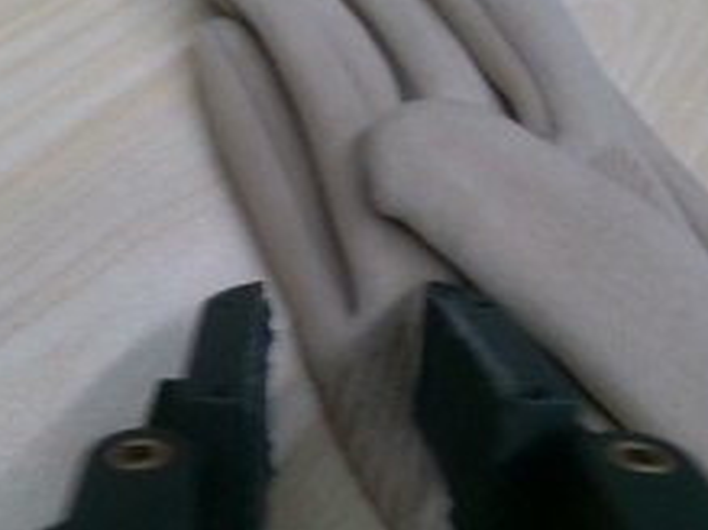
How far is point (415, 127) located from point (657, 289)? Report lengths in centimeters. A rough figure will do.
approximately 5 centimeters
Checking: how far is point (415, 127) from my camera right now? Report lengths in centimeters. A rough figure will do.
approximately 12 centimeters
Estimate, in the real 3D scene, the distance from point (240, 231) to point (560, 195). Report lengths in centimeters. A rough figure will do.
approximately 5 centimeters
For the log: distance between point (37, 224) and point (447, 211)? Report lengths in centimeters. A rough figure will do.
approximately 7 centimeters
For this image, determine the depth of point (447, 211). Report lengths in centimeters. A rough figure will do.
approximately 11 centimeters
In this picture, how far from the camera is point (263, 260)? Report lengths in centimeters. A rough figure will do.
approximately 11 centimeters
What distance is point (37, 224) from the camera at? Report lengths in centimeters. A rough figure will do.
approximately 12 centimeters
